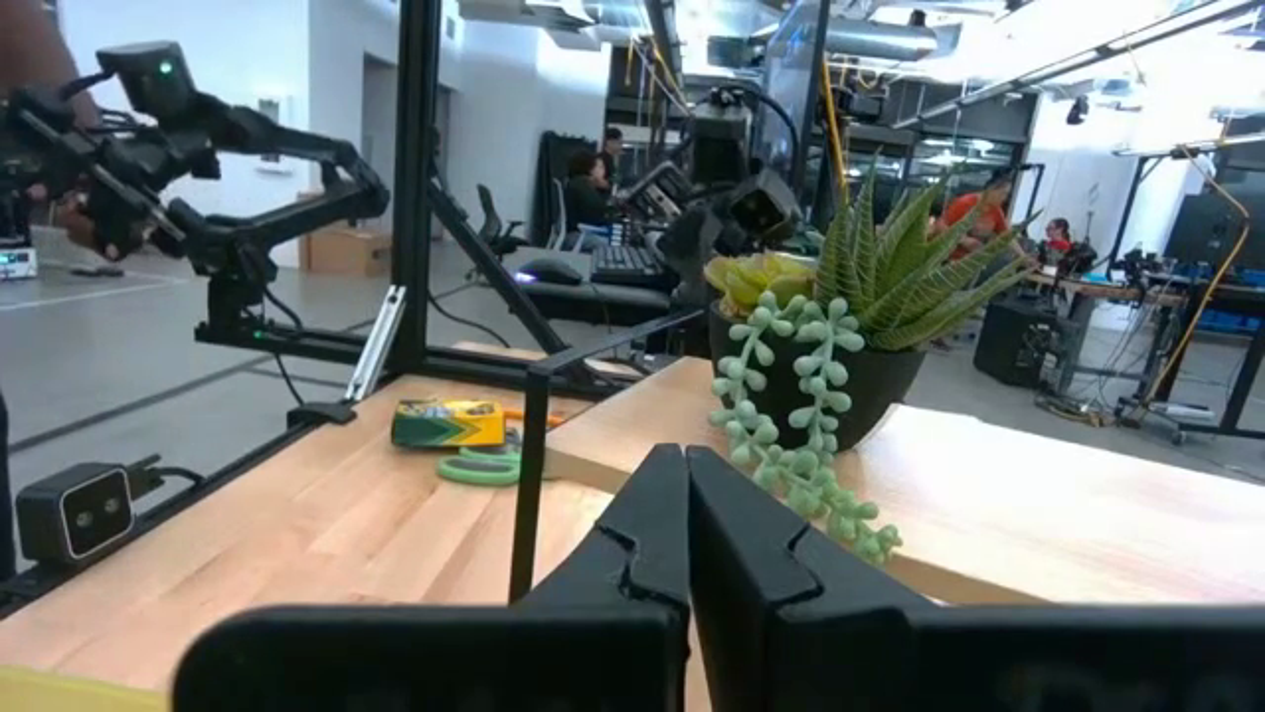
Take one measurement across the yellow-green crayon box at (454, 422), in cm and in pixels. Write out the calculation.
Real size ≈ 9.8 cm
Edge pixels: (394, 422), (503, 422)
Size in the image = 503 - 394 = 109 px
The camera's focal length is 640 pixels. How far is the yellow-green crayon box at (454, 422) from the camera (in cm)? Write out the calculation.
Depth = focal length * real size / size in the image = 640 * 9.8 / 109 = 57.5 cm
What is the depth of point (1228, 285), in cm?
410.8
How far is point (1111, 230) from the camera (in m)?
5.006
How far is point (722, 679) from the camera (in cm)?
8.0
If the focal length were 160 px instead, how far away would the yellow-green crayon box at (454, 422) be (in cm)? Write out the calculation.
Depth = focal length * real size / size in the image = 160 * 9.8 / 109 = 14.4 cm
